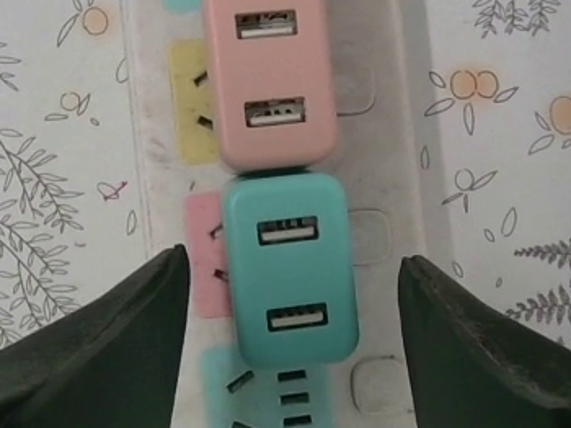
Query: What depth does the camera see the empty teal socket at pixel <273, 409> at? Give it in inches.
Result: Somewhere near 6.9 inches.
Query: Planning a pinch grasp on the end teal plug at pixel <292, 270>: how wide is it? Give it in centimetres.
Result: Best guess: 2.6 centimetres.
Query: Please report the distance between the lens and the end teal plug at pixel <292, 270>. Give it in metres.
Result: Looks like 0.131 metres.
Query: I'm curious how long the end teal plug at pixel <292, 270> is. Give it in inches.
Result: My estimate is 1.6 inches.
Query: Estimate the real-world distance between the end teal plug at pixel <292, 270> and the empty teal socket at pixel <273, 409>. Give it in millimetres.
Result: Close to 63 millimetres.
